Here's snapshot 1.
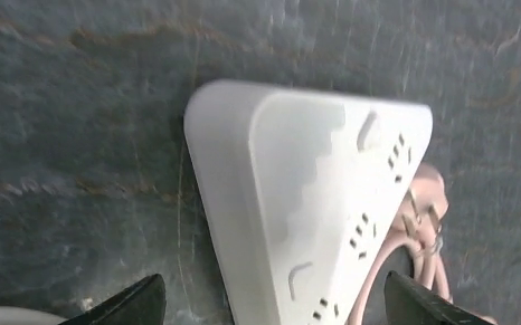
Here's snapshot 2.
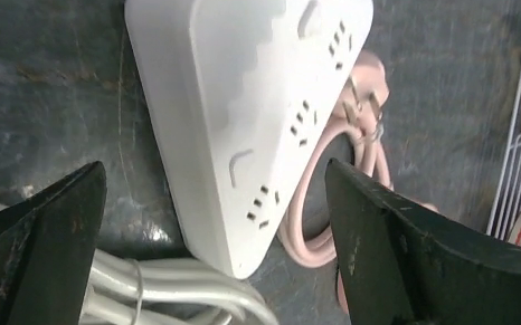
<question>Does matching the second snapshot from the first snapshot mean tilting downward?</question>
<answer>Yes</answer>
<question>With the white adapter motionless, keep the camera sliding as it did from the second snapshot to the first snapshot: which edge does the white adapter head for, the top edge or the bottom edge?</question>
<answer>The bottom edge</answer>
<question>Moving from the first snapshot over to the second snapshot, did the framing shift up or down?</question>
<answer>Down</answer>
